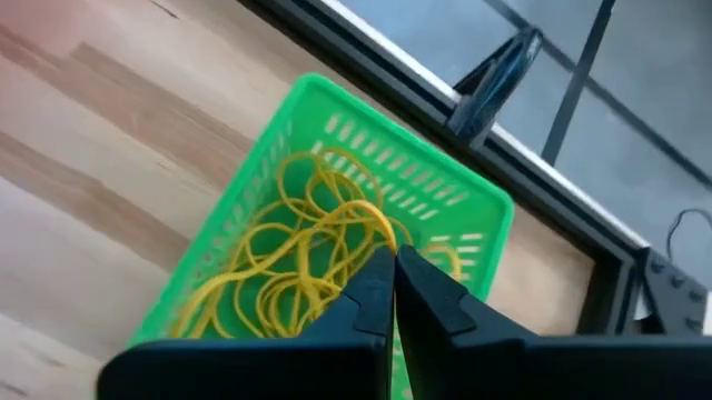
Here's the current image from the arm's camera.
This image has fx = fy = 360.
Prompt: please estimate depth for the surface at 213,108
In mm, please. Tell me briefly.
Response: From the viewpoint of this photo, the surface at 213,108 is 188 millimetres away.

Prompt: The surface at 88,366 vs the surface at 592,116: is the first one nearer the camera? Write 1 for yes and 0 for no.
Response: 1

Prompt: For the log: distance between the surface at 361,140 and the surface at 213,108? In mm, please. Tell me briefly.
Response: A string stretched from the surface at 361,140 to the surface at 213,108 would measure 83 millimetres.

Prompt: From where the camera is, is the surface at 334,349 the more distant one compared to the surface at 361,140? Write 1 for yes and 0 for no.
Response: 0

